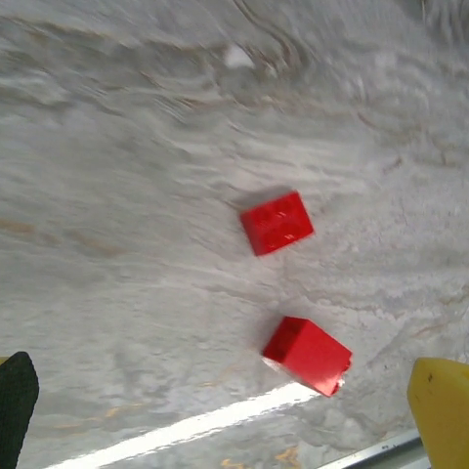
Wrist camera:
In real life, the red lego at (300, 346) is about 4.8 cm long.
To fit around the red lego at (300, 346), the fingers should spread 3.2 cm.
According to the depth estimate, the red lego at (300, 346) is 22.9 cm from the camera.
